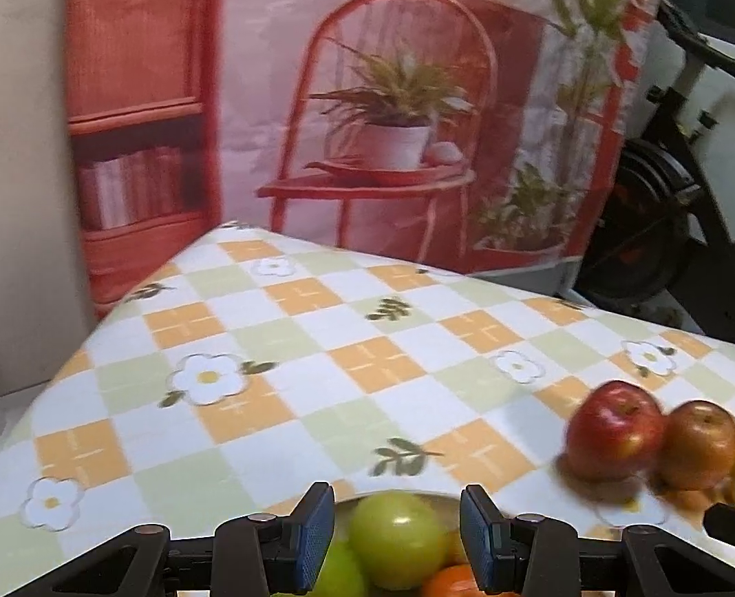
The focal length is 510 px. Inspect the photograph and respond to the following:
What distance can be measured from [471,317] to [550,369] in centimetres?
8.9

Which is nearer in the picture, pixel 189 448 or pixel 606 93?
pixel 189 448

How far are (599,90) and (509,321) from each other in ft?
2.998

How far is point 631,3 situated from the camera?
97.7 cm

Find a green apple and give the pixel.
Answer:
(397,546)

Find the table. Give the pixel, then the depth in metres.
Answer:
(334, 350), 0.389 metres

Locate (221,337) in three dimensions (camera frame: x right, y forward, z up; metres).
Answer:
(-0.113, 0.387, -0.028)

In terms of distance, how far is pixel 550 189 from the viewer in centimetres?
116.1

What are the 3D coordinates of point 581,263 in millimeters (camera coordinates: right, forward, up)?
(652, 1484, 122)

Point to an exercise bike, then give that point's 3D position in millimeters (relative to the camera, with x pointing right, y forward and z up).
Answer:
(731,281), at (884, 1036, 74)

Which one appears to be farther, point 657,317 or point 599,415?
point 657,317

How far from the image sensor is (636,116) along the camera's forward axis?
1.233 meters

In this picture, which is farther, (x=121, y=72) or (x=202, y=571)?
(x=121, y=72)

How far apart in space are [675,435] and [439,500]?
16.8 centimetres

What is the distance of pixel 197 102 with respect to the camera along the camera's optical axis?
65.7cm

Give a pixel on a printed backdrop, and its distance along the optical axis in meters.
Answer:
(391, 80), 0.812 meters

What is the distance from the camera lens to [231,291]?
0.449 m

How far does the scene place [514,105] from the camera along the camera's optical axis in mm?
979

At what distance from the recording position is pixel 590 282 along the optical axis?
57.75 inches

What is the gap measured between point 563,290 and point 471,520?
1.401m

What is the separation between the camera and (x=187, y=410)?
31.4 centimetres
